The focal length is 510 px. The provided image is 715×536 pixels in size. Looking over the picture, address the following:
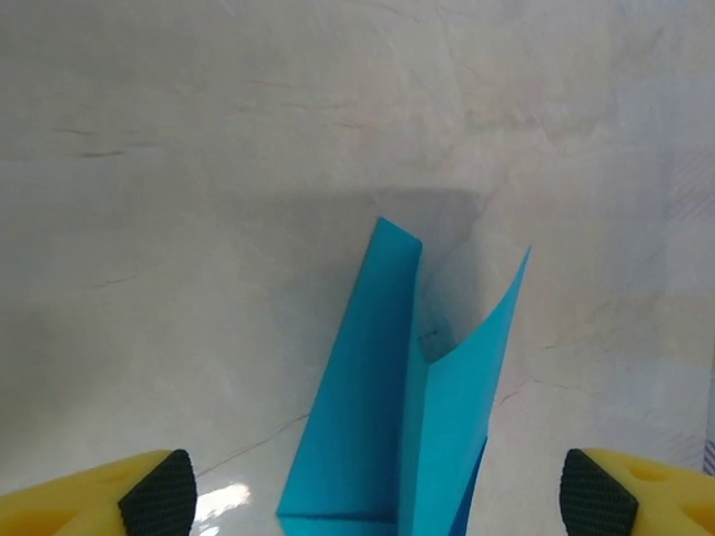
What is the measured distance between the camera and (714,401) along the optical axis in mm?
579

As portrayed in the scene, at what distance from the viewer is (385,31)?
0.162m

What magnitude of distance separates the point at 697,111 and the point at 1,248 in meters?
0.486

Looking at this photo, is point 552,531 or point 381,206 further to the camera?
point 552,531

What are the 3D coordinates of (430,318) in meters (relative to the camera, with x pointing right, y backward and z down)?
(0.027, -0.187, 0.019)

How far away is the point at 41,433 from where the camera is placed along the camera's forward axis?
0.103m

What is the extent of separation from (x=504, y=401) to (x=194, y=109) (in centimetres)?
17.9

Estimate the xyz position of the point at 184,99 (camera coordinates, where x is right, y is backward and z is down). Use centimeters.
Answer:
(-4.0, -11.9, -3.9)

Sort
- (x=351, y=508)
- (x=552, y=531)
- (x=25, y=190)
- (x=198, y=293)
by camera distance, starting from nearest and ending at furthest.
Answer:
1. (x=25, y=190)
2. (x=198, y=293)
3. (x=351, y=508)
4. (x=552, y=531)

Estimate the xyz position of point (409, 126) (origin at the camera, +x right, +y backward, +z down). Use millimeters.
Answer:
(18, -172, -48)

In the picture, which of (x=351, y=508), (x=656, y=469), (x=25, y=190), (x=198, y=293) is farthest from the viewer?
(x=351, y=508)

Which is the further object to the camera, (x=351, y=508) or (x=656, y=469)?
(x=351, y=508)

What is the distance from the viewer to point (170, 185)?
118mm

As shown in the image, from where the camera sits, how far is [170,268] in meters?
0.120

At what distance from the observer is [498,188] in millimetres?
212

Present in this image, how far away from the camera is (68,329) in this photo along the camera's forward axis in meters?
0.105

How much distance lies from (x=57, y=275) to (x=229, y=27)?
0.071 meters

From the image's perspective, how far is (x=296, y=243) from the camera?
0.144m

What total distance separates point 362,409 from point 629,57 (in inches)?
10.86

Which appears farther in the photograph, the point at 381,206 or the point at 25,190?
the point at 381,206

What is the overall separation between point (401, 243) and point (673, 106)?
1.024ft

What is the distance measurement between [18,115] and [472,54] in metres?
0.154

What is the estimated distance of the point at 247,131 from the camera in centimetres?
13.1
